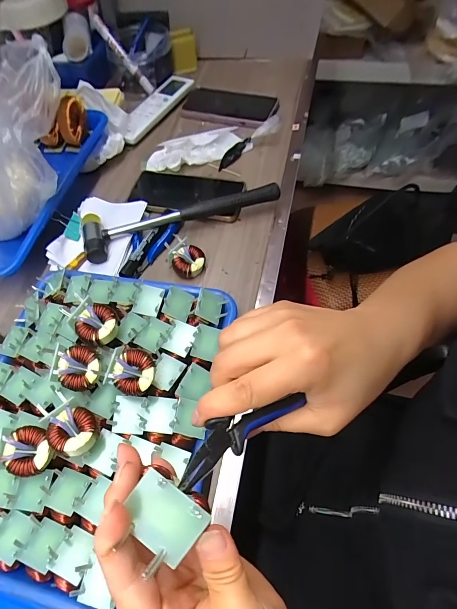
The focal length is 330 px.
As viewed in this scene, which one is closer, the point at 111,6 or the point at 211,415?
the point at 211,415

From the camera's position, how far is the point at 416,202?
0.674 metres

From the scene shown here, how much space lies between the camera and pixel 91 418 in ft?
0.820

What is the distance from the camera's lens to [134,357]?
0.917 ft

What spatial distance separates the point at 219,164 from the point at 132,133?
156 mm

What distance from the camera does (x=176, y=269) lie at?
0.421 m

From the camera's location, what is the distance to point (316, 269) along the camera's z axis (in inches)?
28.09

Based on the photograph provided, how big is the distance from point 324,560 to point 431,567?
0.758 ft

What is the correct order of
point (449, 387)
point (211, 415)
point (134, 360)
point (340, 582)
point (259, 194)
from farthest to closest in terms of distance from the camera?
point (259, 194) > point (340, 582) > point (134, 360) > point (449, 387) > point (211, 415)

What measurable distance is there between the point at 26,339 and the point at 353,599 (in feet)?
1.481

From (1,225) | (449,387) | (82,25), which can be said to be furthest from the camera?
(82,25)

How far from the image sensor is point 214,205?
46.6cm

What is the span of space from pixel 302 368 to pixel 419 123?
4.995ft

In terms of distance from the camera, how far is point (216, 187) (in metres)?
0.536

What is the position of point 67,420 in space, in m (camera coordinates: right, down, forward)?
(-0.139, 0.100, 0.246)

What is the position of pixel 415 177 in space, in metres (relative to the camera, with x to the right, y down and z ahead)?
(0.682, -0.447, 1.514)

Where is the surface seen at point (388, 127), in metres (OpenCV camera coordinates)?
(0.567, -0.627, 1.508)

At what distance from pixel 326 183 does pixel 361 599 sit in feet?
4.757

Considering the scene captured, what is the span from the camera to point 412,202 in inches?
26.49

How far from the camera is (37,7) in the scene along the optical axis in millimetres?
457

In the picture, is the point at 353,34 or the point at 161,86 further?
the point at 353,34

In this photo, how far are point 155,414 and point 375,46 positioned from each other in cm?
140.7

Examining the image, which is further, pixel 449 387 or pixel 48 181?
pixel 48 181
